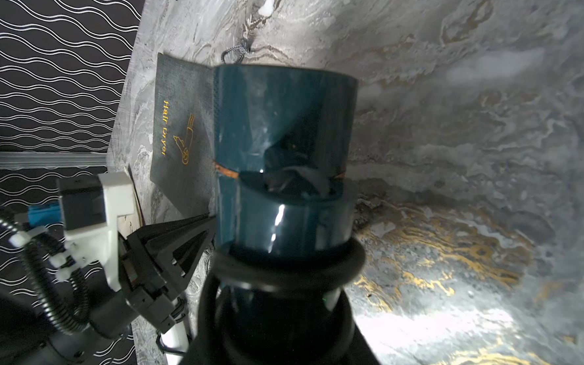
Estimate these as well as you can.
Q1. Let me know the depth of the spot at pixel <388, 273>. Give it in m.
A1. Roughly 0.147m from the viewpoint.

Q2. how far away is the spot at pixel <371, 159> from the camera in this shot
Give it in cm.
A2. 14.9cm from the camera.

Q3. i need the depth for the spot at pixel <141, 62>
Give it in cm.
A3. Around 45.0cm.

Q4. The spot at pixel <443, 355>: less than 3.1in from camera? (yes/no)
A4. no

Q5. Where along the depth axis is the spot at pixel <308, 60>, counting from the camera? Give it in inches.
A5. About 6.9in.

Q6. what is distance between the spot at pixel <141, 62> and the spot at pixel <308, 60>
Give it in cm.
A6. roughly 45.5cm

